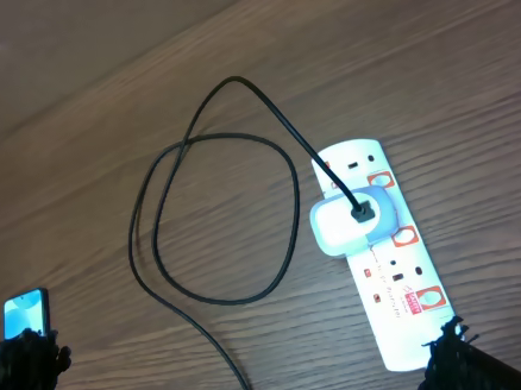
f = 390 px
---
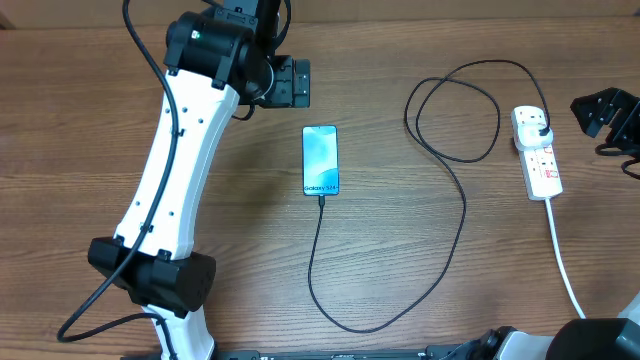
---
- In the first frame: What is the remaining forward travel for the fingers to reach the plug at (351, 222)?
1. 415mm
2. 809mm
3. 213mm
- 3
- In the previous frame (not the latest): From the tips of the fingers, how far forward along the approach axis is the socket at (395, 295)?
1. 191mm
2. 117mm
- 1
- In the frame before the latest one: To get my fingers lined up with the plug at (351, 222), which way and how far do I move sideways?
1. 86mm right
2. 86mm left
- 1
